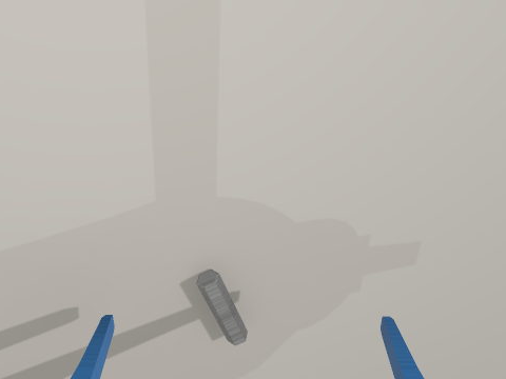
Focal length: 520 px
Prompt: Along the direction of approach, how far does the driver bit at (221, 306) lie ahead of the tips, in centimetres?
Response: 1.3

Prompt: Along the direction of approach, how far does the spot at pixel (390, 163) lie ahead of the tips, in centimetres?
Response: 3.1

Prompt: Along the direction of approach, how far does the spot at pixel (140, 330) lie ahead of the tips, in centimetres?
Response: 1.2

Prompt: Along the direction of approach, how far does the spot at pixel (278, 212) lie ahead of the tips, in centimetres?
Response: 2.2

Prompt: Aligning with the spot at pixel (278, 212). Lateral correction? Vertical correction, in centimetres? Count right and up as positive.
Response: (+0.9, +2.0)

Prompt: In the image from the wrist camera, what shift lines the gripper up on the spot at pixel (140, 330), in centimetres? Positive means right and up.
Response: (-3.1, -1.6)

Prompt: Based on the hand-eye camera, up or down to aim at the spot at pixel (390, 163)?
Response: up

Prompt: Whether the spot at pixel (390, 163) is to the gripper's right. Return a boolean.
Response: true

